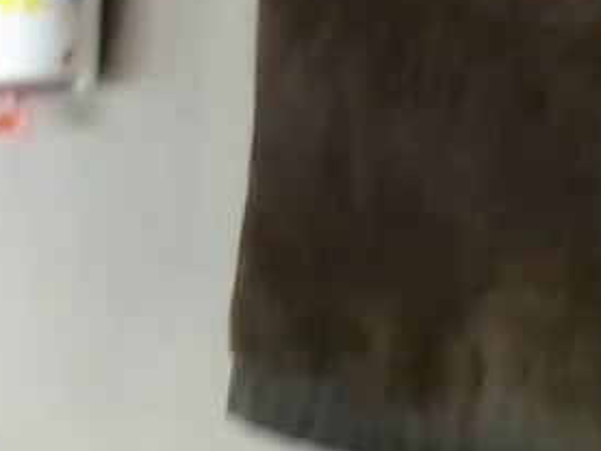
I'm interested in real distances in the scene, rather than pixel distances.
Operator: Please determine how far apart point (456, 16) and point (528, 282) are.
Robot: Somewhere around 6.4 cm.
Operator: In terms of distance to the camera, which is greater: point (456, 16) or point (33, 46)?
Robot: My answer is point (33, 46).
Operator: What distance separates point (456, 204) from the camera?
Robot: About 18.3 cm from the camera.
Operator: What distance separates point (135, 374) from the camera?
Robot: Point (135, 374) sits about 26.9 cm away.
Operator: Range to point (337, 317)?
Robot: Somewhere near 20.2 cm.
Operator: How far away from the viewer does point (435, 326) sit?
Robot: Looks like 18.7 cm.
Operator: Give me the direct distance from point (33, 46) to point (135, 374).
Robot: About 11.7 cm apart.
